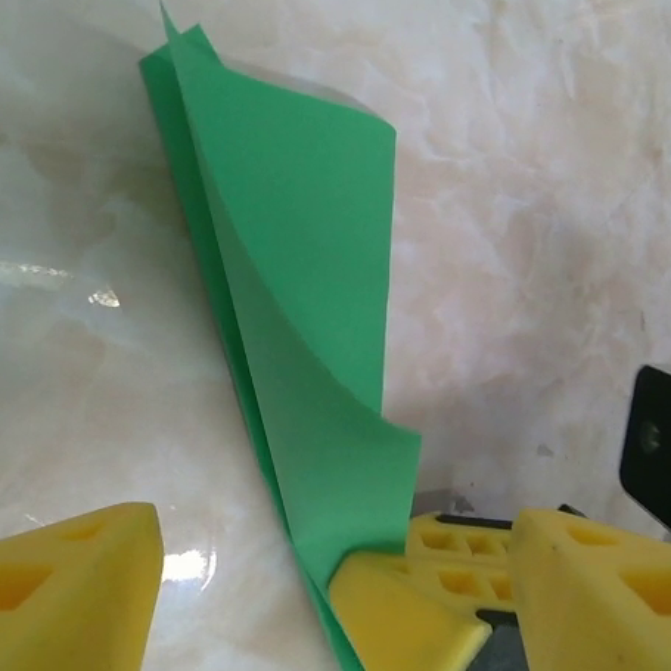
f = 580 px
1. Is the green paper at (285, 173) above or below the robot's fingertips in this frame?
In the frame, the green paper at (285, 173) is above the robot's fingertips.
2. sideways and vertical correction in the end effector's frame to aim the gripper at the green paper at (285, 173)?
You'd move 1.3 centimetres left and 4.1 centimetres up.
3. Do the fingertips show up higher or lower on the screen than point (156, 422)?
In the picture, the fingertips appear lower than point (156, 422).
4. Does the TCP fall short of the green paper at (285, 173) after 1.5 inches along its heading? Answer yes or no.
yes
